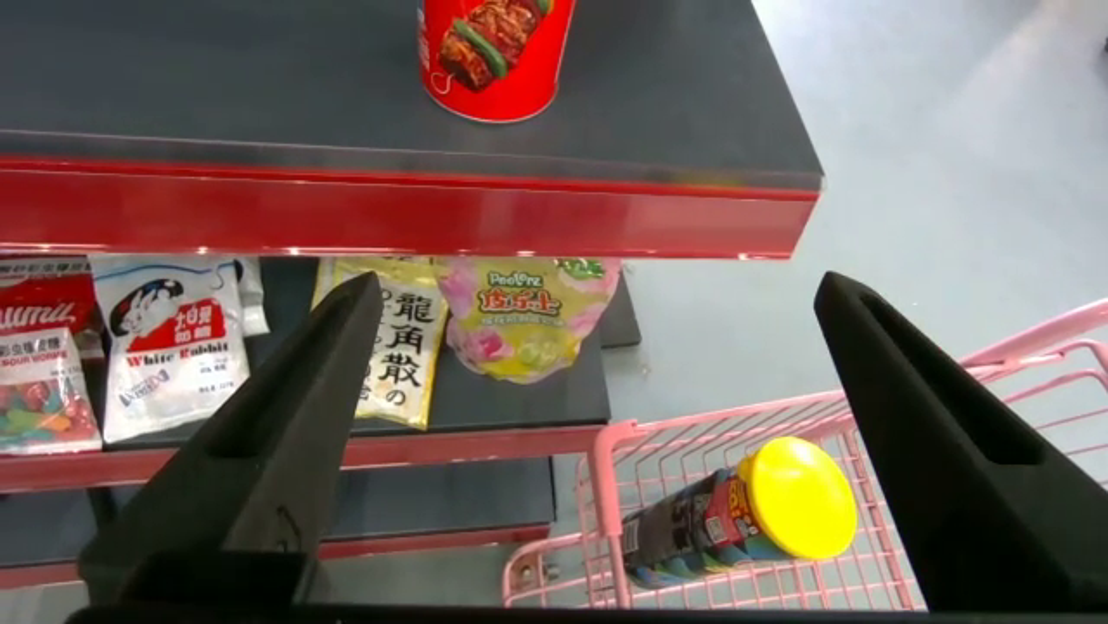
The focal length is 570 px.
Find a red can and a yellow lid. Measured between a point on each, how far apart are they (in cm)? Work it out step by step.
Red can: pixel (490, 40), depth ≈ 21.4 cm
Yellow lid: pixel (802, 500), depth ≈ 32.1 cm
Offset in the image plane ≈ 26.5 cm
Depth offset = 32.1 − 21.4 = 10.7 cm
Straight-line distance = √(offset in the image plane² + depth offset²) = √(26.5² + 10.7²) = 28.6 cm
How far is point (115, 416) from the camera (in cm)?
55.4
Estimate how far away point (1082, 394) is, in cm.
146.4
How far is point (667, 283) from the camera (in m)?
1.41
